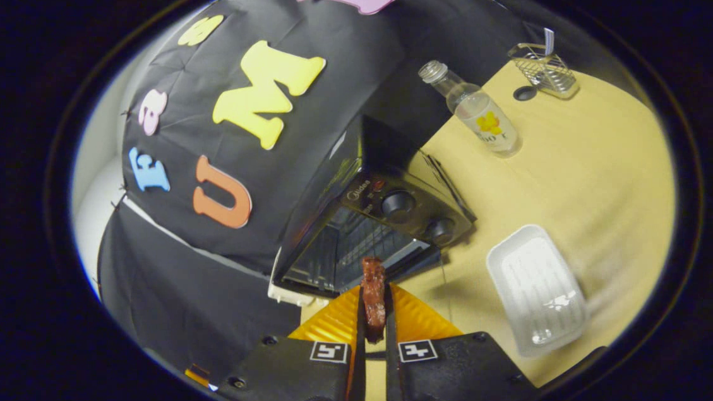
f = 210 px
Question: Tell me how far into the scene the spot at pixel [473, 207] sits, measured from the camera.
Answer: 0.278 metres

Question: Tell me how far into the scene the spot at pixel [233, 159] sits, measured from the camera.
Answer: 0.586 metres

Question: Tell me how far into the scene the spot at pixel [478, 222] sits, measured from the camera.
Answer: 0.258 metres

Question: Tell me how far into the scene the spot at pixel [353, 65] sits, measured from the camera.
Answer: 0.416 metres

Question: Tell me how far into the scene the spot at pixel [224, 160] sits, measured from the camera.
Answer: 0.585 metres

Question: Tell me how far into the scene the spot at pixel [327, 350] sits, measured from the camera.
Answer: 0.056 metres

